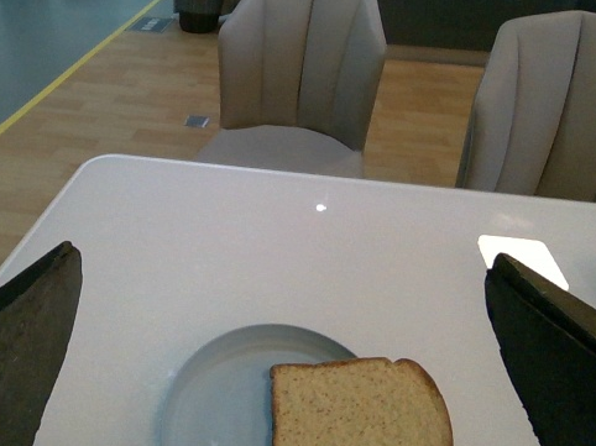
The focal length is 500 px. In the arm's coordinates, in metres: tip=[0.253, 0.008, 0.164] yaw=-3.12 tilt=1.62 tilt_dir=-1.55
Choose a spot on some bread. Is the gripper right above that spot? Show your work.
Bread: at (359, 405)
Going straight down, the gripper lands: below the picture
Offset right in the picture ≈ 0.099 m
Offset up in the picture ≈ 0.180 m
Picture right, in the arm's axes = (cos(yaw), sin(yaw)) = (cos(-3.12), sin(-3.12)) = (-1.000, -0.022)
Picture up, in the arm's axes = (-sin(yaw), cos(yaw)) = (0.022, -1.000)
Move = offset right * picture right + offset up * picture up = 0.099 * (-1.000, -0.022) + 0.180 * (0.022, -1.000) = (-0.095, -0.182) m
New position = tip + move = (0.253, 0.008) + (-0.095, -0.182) = (0.158, -0.174) m
Length of the move = sqrt((-0.095)^2 + (-0.182)^2) = 0.205 m
Lined up (within 0.02 m)? 0.205 >= 0.02, so no
